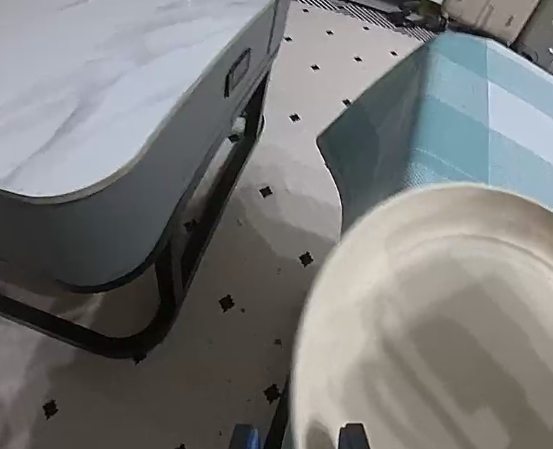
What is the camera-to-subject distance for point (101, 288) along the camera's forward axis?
1.296ft

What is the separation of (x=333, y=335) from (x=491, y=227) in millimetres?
95

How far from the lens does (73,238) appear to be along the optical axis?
0.32m

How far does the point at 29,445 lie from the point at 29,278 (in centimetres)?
25.5

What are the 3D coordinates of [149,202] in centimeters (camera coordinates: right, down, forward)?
(-11.0, -2.2, 36.9)

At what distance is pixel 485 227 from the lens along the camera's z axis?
17.7cm

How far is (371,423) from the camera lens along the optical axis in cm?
12.6

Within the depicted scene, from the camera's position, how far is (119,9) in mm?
449

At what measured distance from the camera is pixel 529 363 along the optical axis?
0.496 feet

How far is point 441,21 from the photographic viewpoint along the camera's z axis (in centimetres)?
137.5

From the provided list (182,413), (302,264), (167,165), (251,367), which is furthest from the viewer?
(302,264)

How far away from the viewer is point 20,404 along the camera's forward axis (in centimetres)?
48.5

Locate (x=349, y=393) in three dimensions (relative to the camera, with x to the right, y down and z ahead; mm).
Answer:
(24, 54, 130)

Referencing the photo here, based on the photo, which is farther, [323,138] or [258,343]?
[258,343]

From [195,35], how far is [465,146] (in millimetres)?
306

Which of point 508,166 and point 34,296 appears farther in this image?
point 34,296

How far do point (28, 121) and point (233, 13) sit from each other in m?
0.26

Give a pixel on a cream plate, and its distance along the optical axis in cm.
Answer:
(486,377), 14.4 cm

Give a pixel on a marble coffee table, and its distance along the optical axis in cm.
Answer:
[56,66], 37.0 cm
